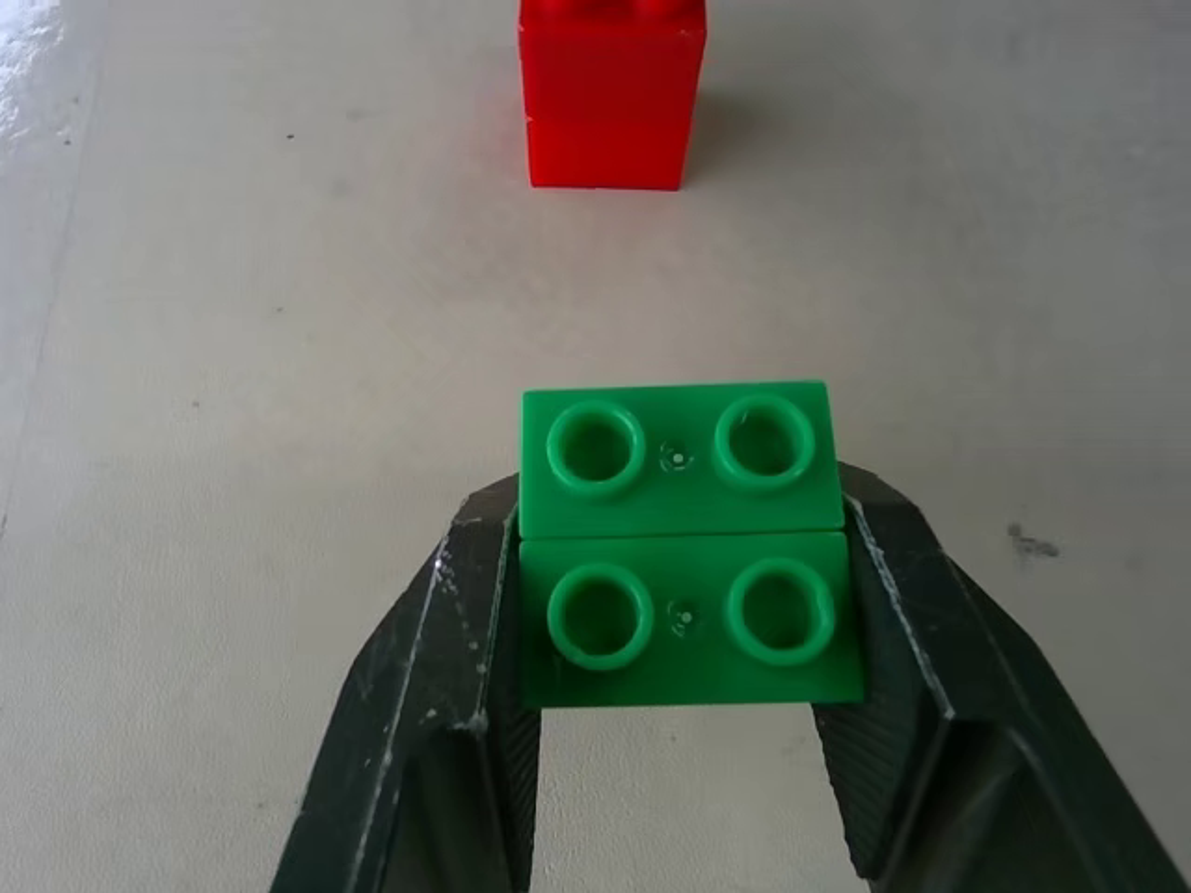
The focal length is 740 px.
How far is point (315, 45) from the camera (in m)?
0.17
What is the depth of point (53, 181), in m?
0.15
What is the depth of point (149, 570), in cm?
12.5
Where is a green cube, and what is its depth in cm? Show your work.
Location: (683, 460)
Edges: (522, 465), (834, 455)
Size in pixels = √((834 − 522)² + (465 − 455)²) = 312 px
Physical size ≈ 3.3 cm
Distance = focal length × physical size ÷ size in pixels = 740 × 3.3 ÷ 312 = 7.8 cm
